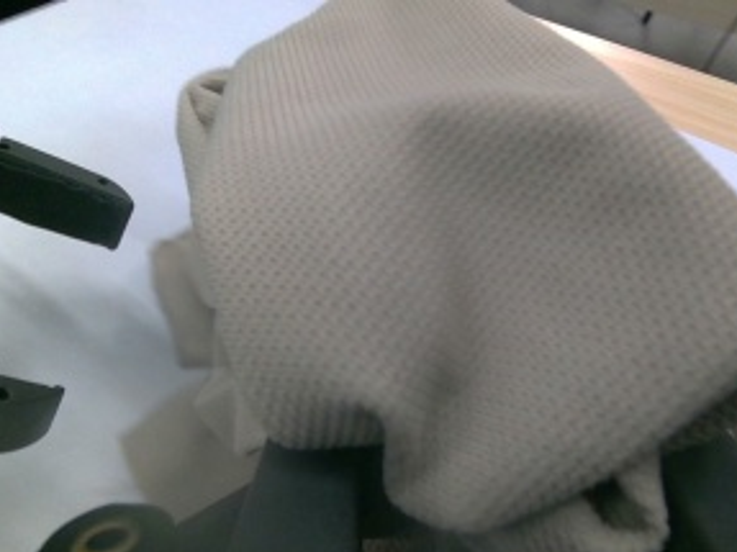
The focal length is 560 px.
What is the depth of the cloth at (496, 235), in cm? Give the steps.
Actual span ≈ 5.8 cm
Opposite edges: (322, 445), (623, 84)
Apparent span = √((623 − 322)² + (445 − 84)²) = 470 px
Distance = focal length × actual span / apparent span = 560 × 5.8 / 470 = 6.9 cm
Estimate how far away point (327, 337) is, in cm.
6.4
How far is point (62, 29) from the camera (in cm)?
36.6
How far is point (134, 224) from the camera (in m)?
0.246
